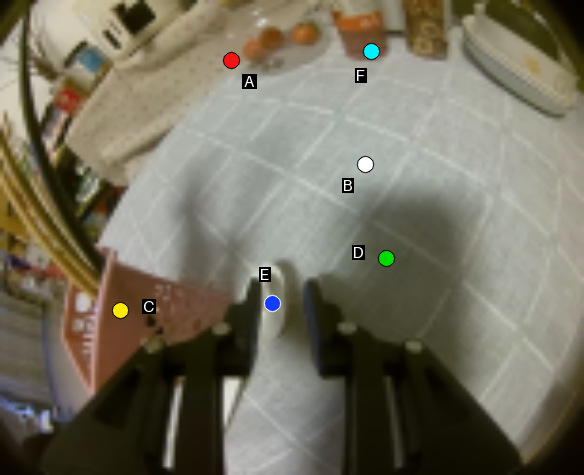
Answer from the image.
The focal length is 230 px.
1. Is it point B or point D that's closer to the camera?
point D
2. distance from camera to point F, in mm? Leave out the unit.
178
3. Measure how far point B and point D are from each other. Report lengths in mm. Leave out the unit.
69
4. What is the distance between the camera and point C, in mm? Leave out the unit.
77
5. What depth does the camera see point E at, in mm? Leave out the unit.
140
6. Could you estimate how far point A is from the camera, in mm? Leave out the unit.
403
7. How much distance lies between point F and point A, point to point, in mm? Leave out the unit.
368
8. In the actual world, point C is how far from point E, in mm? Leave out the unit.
92
